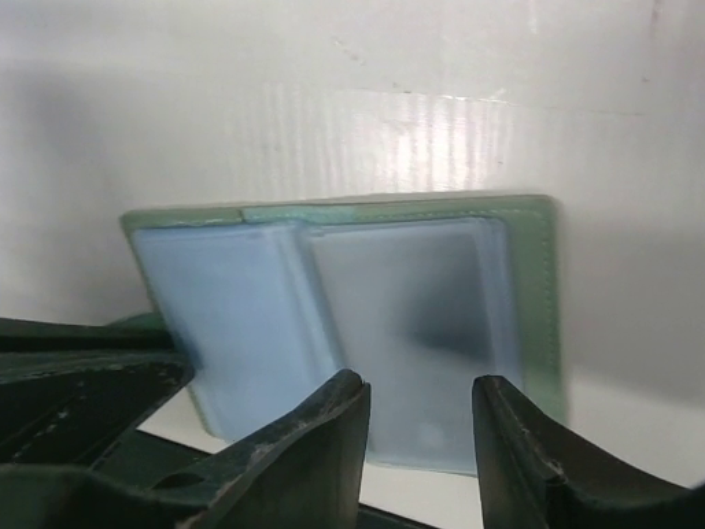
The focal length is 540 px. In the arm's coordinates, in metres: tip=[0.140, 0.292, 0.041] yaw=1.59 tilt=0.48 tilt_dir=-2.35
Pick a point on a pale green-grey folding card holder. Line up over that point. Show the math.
Pale green-grey folding card holder: pixel (421, 293)
Going straight down, the gripper lands at: (448, 338)
Error right in the image ≈ -0.009 m
Error up in the image ≈ 0.014 m
Image right, in the arm's axes = (cos(yaw), sin(yaw)) = (cos(1.59), sin(1.59)) = (-0.019, 1.000)
Image up, in the arm's axes = (-sin(yaw), cos(yaw)) = (-1.000, -0.019)
Move = error right × image right + error up × image up = -0.009 × (-0.019, 1.000) + 0.014 × (-1.000, -0.019) = (-0.014, -0.009) m
New position = tip + move = (0.140, 0.292) + (-0.014, -0.009) = (0.126, 0.283) m
Distance to move = √((-0.014)² + (-0.009)²) = 0.017 m
Already lined up (within 0.02 m)? 0.017 < 0.02, so yes
